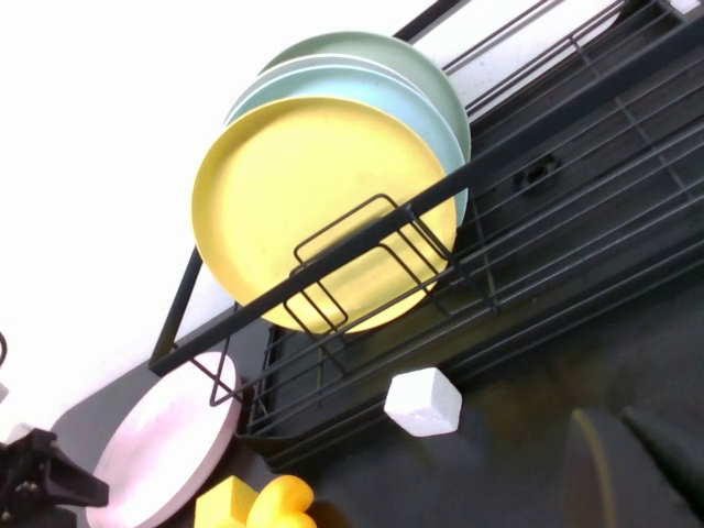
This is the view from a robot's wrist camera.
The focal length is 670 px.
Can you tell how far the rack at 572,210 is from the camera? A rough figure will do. From where the picture was taken, the rack at 572,210 is about 48 centimetres away.
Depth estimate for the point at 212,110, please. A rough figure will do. As far as I can tell, the point at 212,110 is 68 centimetres from the camera.
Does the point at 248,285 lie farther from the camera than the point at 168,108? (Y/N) N.
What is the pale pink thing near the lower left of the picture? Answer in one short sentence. It is a round plate.
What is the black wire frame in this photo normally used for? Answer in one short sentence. It is normally used for holding dishes while they drain and dry.
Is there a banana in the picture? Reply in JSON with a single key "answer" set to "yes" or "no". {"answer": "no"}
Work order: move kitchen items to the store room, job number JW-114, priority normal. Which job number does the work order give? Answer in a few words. JW-114
